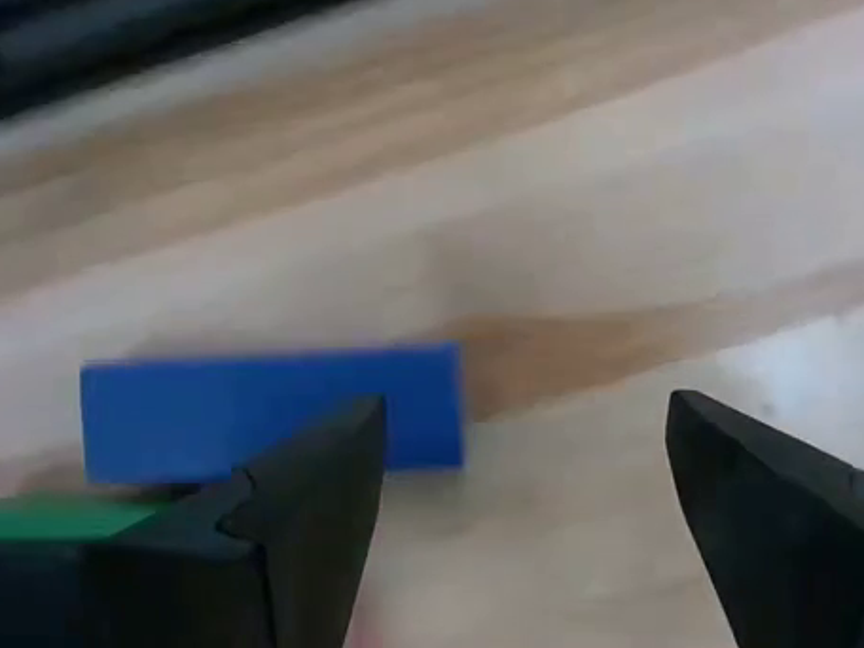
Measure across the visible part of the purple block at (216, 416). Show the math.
True span: about 8.1 cm
Edges: (82, 423), (462, 405)
Span in pixels = sqrt((462 - 82)^2 + (423 - 405)^2) = 380 px
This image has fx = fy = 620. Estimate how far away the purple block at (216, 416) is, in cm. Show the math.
Depth = focal length * true span / span in pixels = 620 * 8.1 / 380 = 13.2 cm
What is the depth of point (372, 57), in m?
0.142
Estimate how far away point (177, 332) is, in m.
0.143
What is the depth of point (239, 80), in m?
0.143
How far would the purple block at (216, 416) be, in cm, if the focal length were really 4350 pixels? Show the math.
Depth = focal length * true span / span in pixels = 4350 * 8.1 / 380 = 92.7 cm
